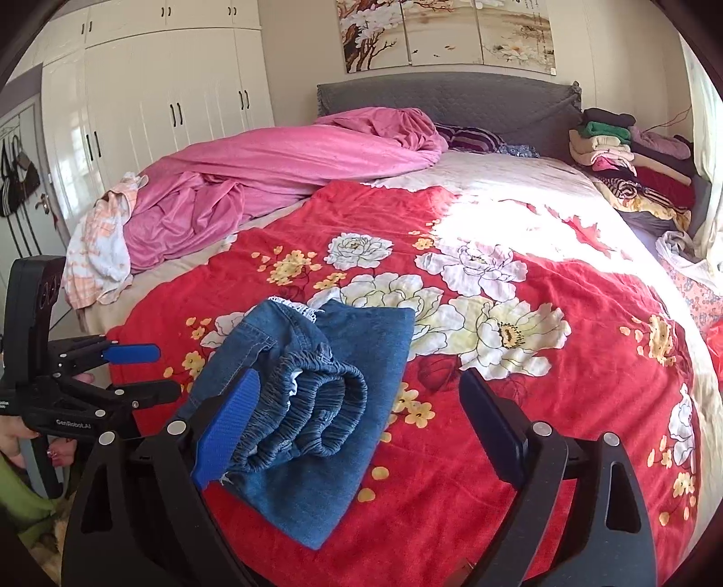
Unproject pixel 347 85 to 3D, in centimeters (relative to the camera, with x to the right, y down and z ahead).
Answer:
(-10.1, -181.3, 187.8)

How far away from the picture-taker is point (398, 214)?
58.8 cm

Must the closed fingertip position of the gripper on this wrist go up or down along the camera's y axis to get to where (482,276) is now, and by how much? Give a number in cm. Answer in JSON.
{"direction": "up", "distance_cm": 6.5}

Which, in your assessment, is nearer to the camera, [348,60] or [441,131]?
[441,131]

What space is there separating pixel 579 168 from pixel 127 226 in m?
2.25

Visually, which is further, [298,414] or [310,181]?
[310,181]

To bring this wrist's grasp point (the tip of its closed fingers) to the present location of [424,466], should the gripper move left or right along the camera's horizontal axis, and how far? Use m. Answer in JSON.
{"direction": "right", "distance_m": 0.049}

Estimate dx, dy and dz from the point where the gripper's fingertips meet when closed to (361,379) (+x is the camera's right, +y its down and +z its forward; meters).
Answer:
(0.000, 0.029, 0.082)

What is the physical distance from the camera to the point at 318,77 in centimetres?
202.7

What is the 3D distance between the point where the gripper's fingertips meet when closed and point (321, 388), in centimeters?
10.2

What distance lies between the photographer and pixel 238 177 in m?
0.69

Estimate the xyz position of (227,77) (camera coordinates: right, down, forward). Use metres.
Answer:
(-1.271, -2.101, 1.801)

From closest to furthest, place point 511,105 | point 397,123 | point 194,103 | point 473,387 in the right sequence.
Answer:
1. point 473,387
2. point 397,123
3. point 511,105
4. point 194,103

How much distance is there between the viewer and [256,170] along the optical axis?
2.306ft

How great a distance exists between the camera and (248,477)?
172 millimetres

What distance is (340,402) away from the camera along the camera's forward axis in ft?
0.68

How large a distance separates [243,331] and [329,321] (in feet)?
0.29

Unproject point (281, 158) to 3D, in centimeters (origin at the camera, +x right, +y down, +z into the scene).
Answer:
(-22.8, -40.4, 71.8)

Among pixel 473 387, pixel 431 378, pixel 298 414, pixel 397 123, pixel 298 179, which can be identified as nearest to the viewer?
pixel 473 387

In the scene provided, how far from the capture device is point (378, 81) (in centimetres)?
175.7

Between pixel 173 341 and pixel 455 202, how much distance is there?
0.64 metres

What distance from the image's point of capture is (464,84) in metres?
1.48

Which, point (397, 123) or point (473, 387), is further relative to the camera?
point (397, 123)

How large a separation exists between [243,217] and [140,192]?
0.35 metres

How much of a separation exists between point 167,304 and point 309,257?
0.26 meters

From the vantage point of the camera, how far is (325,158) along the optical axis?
77.2 cm

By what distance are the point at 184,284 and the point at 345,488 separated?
43.3 centimetres
